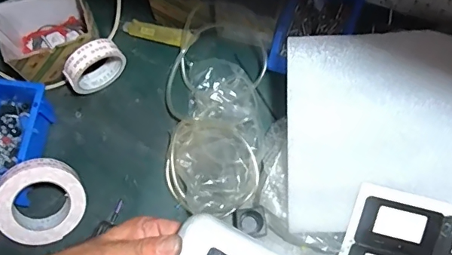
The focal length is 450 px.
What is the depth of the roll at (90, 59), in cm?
72.9
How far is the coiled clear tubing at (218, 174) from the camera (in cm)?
69.3
